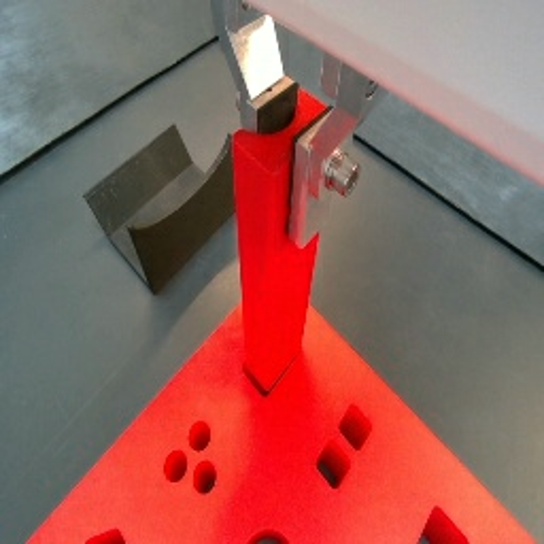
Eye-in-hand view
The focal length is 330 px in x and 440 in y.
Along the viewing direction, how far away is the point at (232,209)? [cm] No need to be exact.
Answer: Roughly 37 cm
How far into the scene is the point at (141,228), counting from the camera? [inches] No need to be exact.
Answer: Roughly 11 in
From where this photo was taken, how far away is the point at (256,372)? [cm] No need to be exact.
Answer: Roughly 22 cm
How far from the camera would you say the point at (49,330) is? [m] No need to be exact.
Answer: Roughly 0.31 m
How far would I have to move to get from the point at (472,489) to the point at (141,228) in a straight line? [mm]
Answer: Roughly 276 mm
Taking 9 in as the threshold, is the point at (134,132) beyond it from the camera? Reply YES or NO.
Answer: YES
